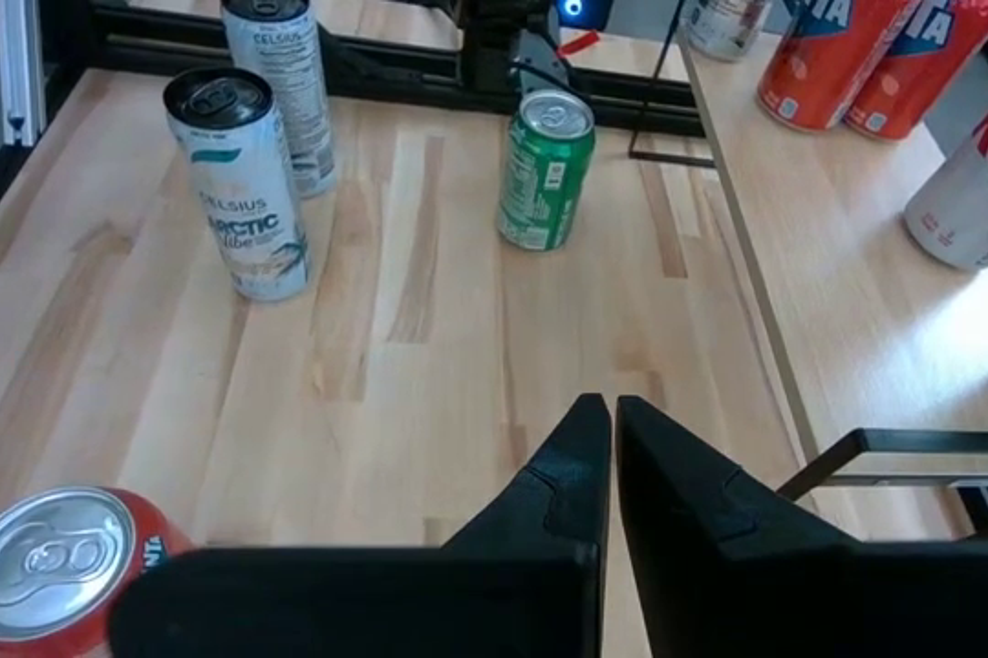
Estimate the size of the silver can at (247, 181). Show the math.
Real size ≈ 15.6 cm
Edge pixels: (207, 70), (288, 296)
Size in the image = √((288 − 207)² + (296 − 70)²) = 240 px
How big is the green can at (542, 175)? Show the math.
Real size ≈ 12.6 cm
Edge pixels: (524, 248), (563, 92)
Size in the image = √((563 − 524)² + (248 − 92)²) = 161 px
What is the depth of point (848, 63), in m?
0.39
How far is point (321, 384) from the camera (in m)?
0.41
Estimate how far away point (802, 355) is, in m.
0.31
